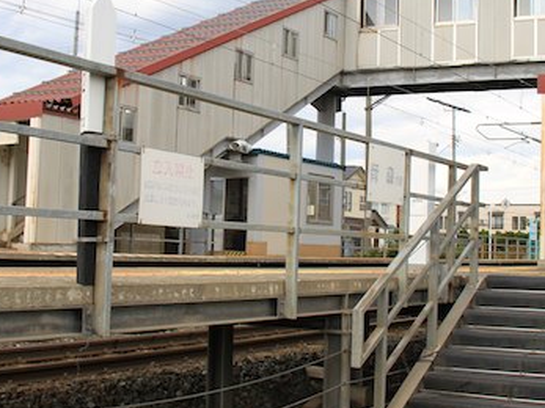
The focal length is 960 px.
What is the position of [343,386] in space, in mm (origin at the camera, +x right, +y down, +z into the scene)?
(579, 1491, 7908)

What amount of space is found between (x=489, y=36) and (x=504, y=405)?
20605 millimetres

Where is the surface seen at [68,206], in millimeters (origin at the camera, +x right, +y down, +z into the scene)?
(-4195, 41, 20059)

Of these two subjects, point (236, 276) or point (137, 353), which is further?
point (137, 353)

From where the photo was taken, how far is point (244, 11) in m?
29.2

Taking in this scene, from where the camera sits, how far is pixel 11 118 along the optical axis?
66.0 ft

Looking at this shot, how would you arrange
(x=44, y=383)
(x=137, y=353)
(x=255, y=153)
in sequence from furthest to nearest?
(x=255, y=153) > (x=137, y=353) > (x=44, y=383)

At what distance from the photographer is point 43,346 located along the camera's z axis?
450 inches

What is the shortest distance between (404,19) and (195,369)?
18.3 metres

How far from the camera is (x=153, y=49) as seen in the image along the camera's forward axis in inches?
1015

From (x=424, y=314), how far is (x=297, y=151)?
2.19 metres

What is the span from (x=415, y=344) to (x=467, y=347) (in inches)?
185

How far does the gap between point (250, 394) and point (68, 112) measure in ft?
34.6

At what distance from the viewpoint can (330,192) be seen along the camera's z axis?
24464 mm

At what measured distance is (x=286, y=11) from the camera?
1025 inches

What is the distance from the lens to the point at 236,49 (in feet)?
81.2

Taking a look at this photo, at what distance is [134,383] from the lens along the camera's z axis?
10.6 metres

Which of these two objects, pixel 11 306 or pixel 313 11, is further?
pixel 313 11

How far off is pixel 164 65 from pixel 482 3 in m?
9.99

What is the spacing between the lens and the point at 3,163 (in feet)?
67.9

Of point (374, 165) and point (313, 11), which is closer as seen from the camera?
point (374, 165)

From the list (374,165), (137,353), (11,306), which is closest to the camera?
(11,306)

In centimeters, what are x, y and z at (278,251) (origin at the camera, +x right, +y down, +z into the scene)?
(16, 113, 2298)
